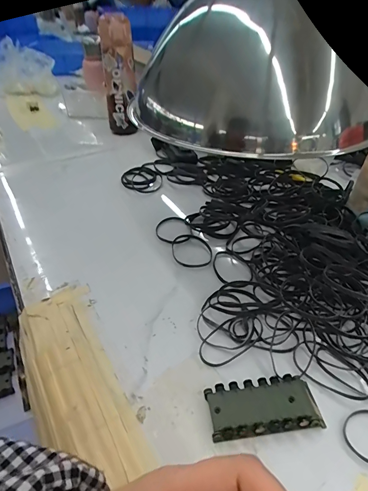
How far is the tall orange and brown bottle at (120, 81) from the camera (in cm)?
76.9
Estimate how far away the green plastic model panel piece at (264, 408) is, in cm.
29.8
